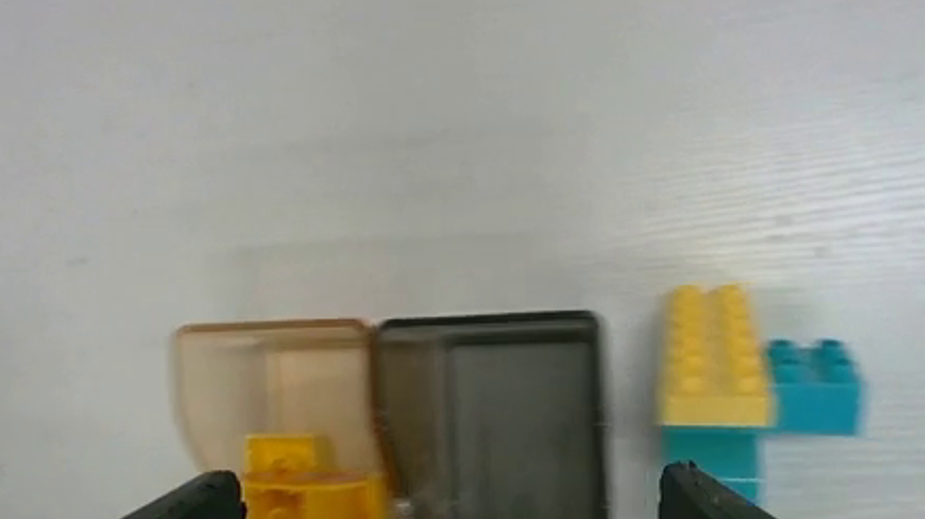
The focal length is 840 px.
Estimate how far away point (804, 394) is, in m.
0.268
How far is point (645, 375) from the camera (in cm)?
33.7
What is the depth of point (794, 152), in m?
0.319
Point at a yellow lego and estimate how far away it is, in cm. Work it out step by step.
Location: (713, 386)
Edges: (664, 356), (762, 356)
Span in the image = 762 - 664 = 98 px
Real span: about 3.0 cm
Distance from the camera = focal length * real span / span in the image = 840 * 3.0 / 98 = 25.7 cm
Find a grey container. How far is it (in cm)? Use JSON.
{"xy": [485, 400], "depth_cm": 35.2}
